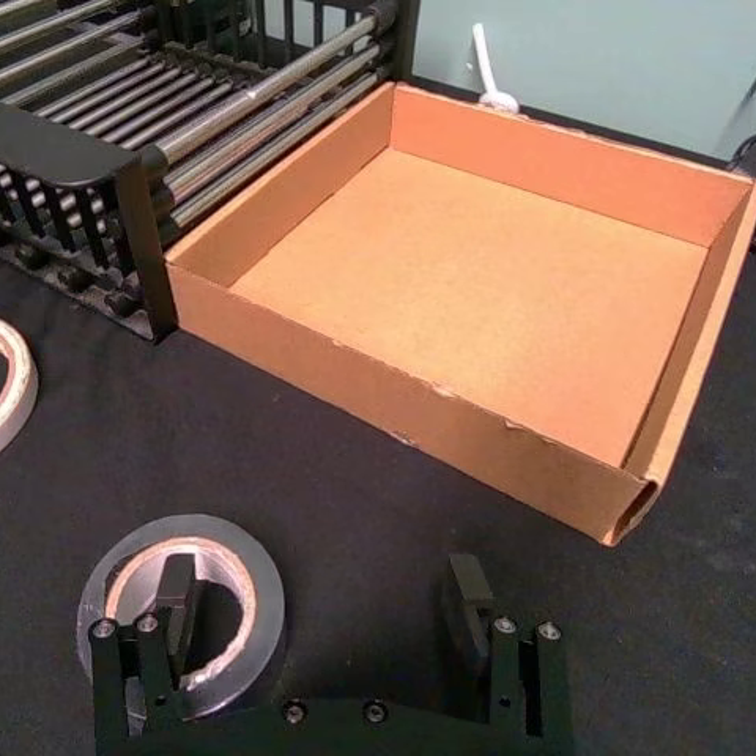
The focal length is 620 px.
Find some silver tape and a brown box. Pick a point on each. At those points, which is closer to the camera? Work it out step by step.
Silver tape: at (255, 599), depth ≈ 18.9 cm
Brown box: at (392, 402), depth ≈ 22.9 cm
Compare the depths: 18.9 < 22.9
Answer: silver tape
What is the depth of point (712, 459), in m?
0.233
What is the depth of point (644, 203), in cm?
32.5
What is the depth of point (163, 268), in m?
0.256
